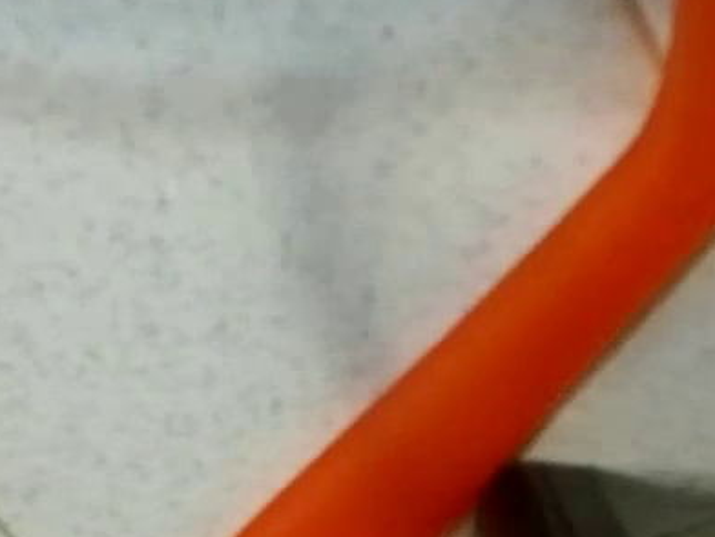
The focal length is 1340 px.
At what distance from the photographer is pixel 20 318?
0.552 feet

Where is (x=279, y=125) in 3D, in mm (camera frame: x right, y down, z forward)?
(-9, -16, 150)

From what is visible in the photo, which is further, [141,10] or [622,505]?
[622,505]

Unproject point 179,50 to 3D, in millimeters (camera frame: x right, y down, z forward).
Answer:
(-19, -23, 148)

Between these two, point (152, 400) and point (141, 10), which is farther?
point (152, 400)

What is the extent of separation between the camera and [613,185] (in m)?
0.14

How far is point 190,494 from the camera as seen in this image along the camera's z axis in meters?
0.18

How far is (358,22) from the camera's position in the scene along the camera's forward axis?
144mm

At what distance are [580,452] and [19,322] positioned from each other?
0.07m

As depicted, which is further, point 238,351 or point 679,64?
point 238,351

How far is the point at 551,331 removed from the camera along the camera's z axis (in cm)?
15.0

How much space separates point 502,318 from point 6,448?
7.3 cm

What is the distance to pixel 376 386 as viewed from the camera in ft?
0.54

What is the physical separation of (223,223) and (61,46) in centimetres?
2.7

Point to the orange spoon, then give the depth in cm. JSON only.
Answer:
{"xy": [664, 187], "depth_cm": 14.2}

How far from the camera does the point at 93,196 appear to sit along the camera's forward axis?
15.8 centimetres

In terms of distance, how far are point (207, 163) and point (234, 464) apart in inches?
1.71

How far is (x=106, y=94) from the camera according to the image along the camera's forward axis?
0.497 feet
